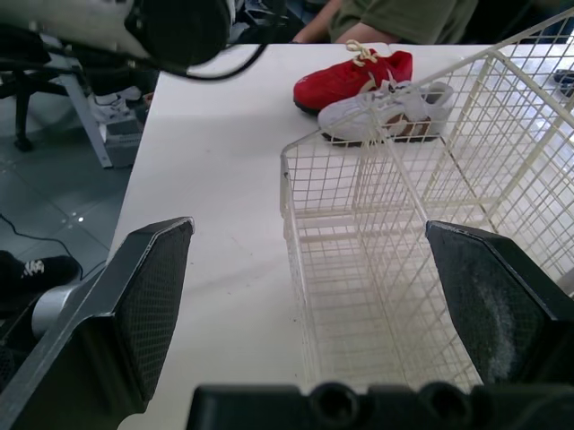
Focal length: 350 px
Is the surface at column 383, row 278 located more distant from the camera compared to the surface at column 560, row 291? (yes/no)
yes
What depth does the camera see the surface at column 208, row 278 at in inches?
roughly 12.1 in
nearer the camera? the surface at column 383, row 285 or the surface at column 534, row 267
the surface at column 534, row 267
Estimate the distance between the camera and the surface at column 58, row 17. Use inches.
roughly 9.2 in
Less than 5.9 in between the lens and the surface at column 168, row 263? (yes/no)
yes
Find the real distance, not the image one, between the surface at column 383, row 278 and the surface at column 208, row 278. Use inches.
roughly 6.0 in
